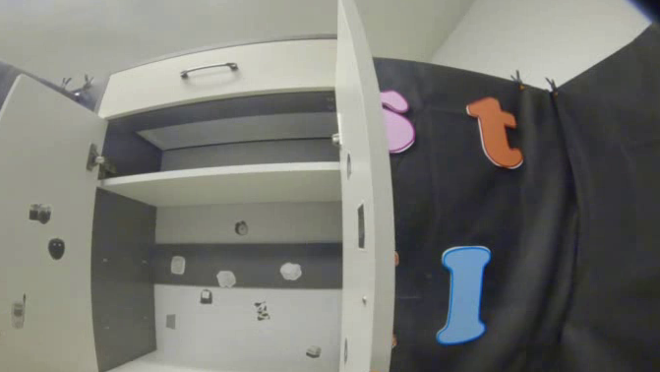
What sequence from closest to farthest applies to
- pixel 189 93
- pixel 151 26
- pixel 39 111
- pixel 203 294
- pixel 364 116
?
pixel 364 116, pixel 39 111, pixel 189 93, pixel 203 294, pixel 151 26

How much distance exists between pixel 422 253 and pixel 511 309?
1.208 feet

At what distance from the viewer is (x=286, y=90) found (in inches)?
21.33

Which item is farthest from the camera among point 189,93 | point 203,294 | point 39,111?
point 203,294

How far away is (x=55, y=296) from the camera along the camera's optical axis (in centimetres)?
32.2

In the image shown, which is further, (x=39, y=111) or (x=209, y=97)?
(x=209, y=97)

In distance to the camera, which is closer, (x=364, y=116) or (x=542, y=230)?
(x=364, y=116)

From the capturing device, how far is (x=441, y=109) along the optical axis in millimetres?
925

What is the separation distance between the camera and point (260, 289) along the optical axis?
695mm

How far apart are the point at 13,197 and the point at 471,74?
4.104 feet

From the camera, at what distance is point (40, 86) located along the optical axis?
314 mm

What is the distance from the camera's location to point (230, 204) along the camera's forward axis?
75.0cm

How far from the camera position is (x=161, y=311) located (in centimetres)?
66.8

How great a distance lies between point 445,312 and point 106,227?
0.88m

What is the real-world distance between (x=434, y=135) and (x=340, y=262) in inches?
20.01

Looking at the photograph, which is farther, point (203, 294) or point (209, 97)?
point (203, 294)

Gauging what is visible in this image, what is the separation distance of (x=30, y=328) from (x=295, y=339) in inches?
22.90

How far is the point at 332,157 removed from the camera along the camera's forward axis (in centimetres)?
78.8

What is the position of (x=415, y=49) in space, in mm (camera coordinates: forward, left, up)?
(2213, -699, 1235)

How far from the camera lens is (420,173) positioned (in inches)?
34.10

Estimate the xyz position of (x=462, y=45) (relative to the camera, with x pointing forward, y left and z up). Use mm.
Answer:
(1735, -881, 1067)

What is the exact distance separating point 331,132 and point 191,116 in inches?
12.75

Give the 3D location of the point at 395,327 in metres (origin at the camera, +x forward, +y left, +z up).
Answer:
(0.764, -0.194, -0.420)
